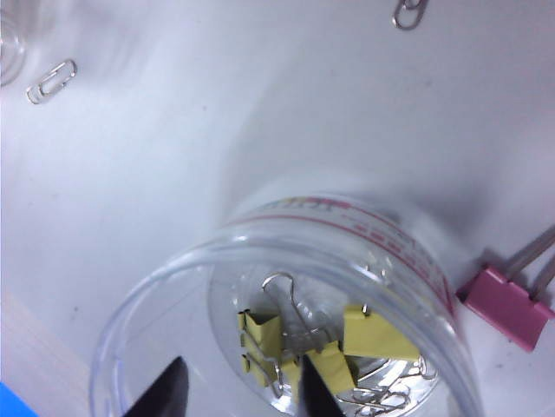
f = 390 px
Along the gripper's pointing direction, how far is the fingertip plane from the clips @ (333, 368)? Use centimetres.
3.4 centimetres.
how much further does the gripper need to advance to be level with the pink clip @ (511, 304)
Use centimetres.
3.3 centimetres.
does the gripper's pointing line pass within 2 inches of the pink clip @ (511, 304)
No.
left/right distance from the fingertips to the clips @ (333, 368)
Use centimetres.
Right by 2.8 centimetres.
